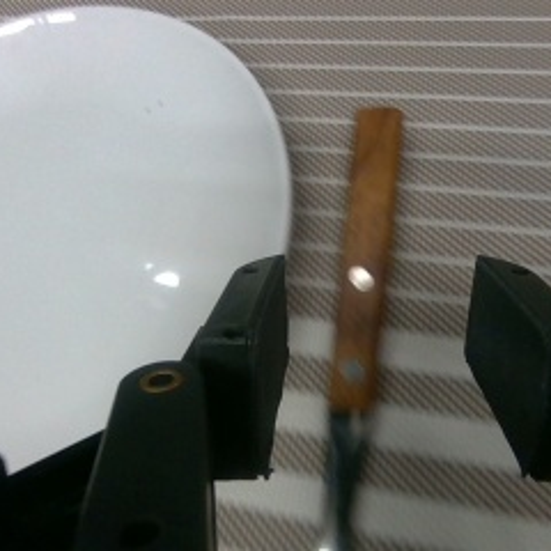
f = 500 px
The breadth of the smooth wooden handle seen at [366, 260] is about 0.6 inches.
